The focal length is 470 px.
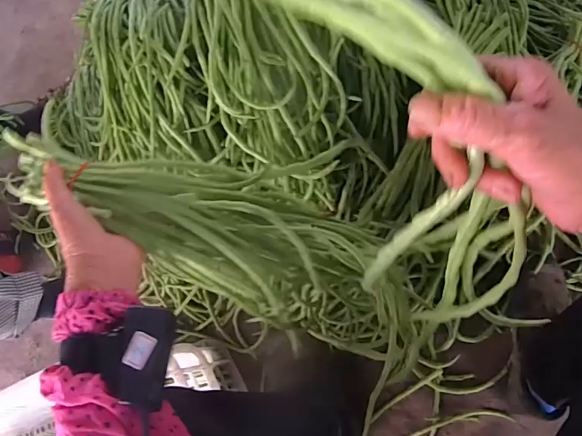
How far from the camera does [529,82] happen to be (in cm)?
19.9

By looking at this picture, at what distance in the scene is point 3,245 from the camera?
36.28 inches

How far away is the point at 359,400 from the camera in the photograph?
659 mm

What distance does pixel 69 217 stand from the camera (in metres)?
0.34

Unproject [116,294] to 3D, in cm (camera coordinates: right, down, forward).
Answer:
(-12.7, 5.6, 32.0)

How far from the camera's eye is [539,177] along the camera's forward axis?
19.6 cm

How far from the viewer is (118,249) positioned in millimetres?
345

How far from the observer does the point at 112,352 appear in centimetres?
28.0

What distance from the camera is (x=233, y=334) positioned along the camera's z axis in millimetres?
739

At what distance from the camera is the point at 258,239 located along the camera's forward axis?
15.48 inches

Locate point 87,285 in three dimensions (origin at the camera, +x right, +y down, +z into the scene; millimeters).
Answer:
(-149, 49, 315)
